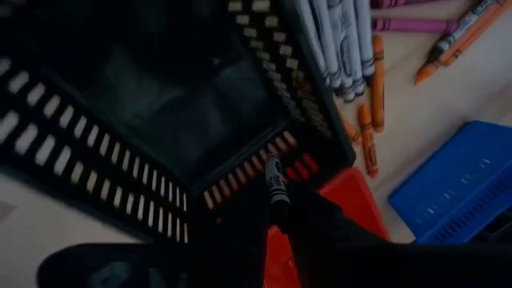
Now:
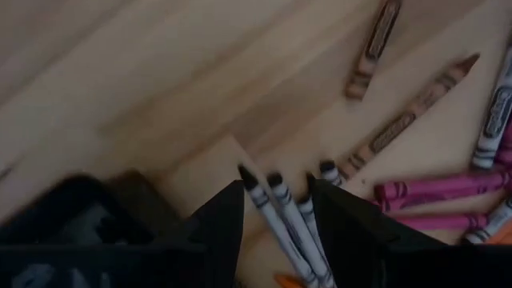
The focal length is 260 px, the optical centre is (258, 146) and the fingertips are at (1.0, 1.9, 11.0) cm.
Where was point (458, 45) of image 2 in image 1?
out of view
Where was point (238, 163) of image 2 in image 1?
out of view
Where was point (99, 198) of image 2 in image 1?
out of view
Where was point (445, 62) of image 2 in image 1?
out of view
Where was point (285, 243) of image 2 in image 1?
[310, 37]
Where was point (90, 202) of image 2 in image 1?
out of view
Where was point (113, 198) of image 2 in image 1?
out of view
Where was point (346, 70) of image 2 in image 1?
out of view
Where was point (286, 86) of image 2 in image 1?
out of view
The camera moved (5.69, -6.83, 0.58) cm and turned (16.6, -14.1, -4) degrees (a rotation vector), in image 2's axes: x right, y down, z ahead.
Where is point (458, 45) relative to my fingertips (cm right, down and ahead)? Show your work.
Same point in image 1: out of view, so can't triangulate
Estimated depth ≈ 13.4 cm
Right of the camera ≈ 10.5 cm
Down from the camera ≈ -5.3 cm
Offset = (right, down, depth) − fingertips = (10.5, -5.3, 13.4) − (1.0, 1.9, 11.0) = (9.5, -7.2, 2.4) cm
Between the fingers? no
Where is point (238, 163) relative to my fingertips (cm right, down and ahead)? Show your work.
Same point in image 1: out of view, so can't triangulate
Estimated depth ≈ 13.6 cm
Right of the camera = (x − centre x) × depth / focal length = (238 − 258) × 13.6 / 260 = -1.0 cm
Down from the camera = (y − centre y) × depth / focal length = (163 − 146) × 13.6 / 260 = 0.9 cm
Offset = (right, down, depth) − fingertips = (-1.0, 0.9, 13.6) − (1.0, 1.9, 11.0) = (-2.0, -1.0, 2.6) cm
Between the fingers? no
